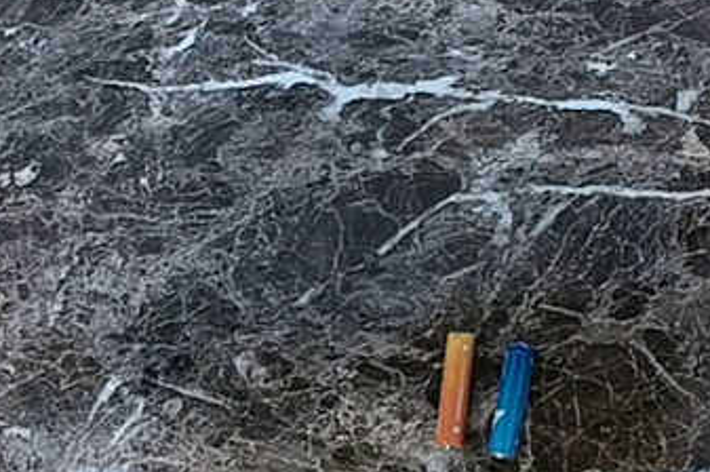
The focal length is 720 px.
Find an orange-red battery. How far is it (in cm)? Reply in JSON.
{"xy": [456, 384], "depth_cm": 25.7}
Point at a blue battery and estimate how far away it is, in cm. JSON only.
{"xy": [517, 374], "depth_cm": 25.7}
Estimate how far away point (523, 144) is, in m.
0.31
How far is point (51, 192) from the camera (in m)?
0.32
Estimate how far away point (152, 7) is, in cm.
36.7
